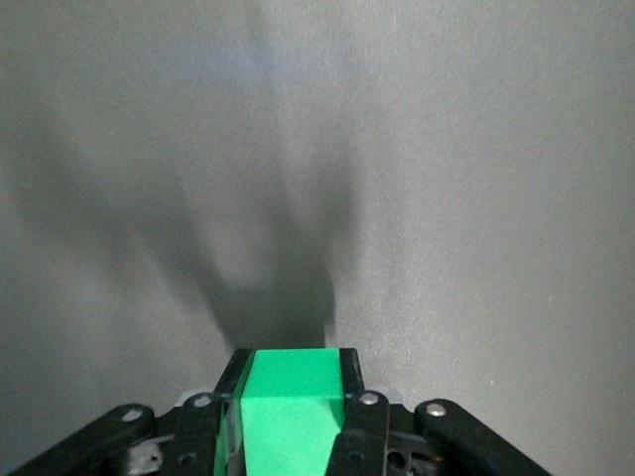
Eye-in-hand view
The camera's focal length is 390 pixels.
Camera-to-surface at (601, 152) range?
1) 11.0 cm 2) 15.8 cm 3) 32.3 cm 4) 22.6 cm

2

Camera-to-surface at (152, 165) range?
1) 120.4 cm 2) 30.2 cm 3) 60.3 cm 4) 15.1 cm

4

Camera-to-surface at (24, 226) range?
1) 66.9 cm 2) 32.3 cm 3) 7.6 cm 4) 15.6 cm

4

